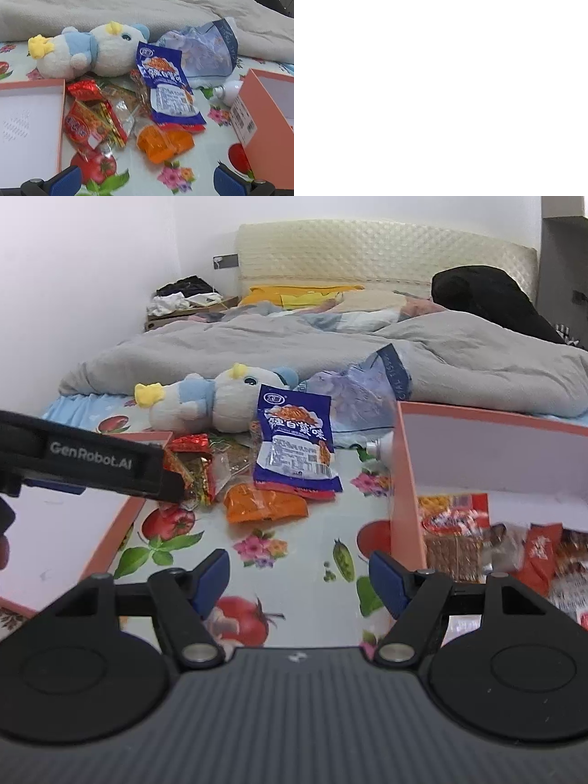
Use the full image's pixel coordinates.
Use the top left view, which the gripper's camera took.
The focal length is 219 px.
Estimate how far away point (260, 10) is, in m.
0.802
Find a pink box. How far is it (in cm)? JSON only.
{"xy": [274, 138], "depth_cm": 28.6}
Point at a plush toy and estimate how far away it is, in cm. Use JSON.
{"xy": [96, 51], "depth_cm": 40.1}
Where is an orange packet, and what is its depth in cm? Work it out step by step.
Position in the image: (163, 143)
Edges: (136, 136), (184, 151)
Span in the image = √((184 − 136)² + (151 − 136)²) = 50 px
Physical span ≈ 8.1 cm
Depth = focal length × physical span ÷ span in the image = 219 × 8.1 ÷ 50 = 35.5 cm
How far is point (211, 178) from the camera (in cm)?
32.3
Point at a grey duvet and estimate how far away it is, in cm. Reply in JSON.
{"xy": [105, 7], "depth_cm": 57.7}
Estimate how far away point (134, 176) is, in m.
0.305
